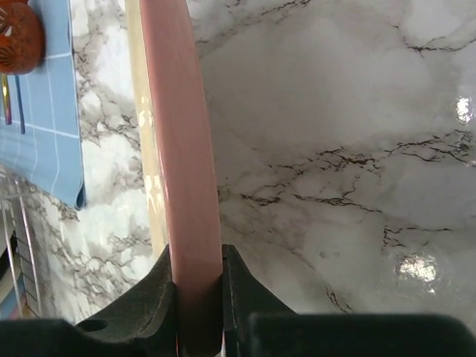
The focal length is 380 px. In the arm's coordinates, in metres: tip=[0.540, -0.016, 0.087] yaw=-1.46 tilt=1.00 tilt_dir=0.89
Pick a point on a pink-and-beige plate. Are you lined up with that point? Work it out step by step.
Pink-and-beige plate: at (170, 98)
Where the gripper would land if lowered vertically: (313, 216)
Offset right in the picture ≈ 0.023 m, ignoring height (the point only appears left of the landing spot because of the viewpoint)
Offset up in the picture ≈ 0.057 m
Picture right, in the arm's axes = (cos(yaw), sin(yaw)) = (cos(-1.46), sin(-1.46)) = (0.111, -0.994)
Picture up, in the arm's axes = (-sin(yaw), cos(yaw)) = (0.994, 0.111)
Move = offset right × picture right + offset up × picture up = 0.023 × (0.111, -0.994) + 0.057 × (0.994, 0.111) = (0.059, -0.017) m
New position = tip + move = (0.540, -0.016) + (0.059, -0.017) = (0.599, -0.033) m
Distance to move = √(0.059² + (-0.017)²) = 0.061 m
Lined up (within 0.02 m)? 0.061 ≥ 0.02, so no
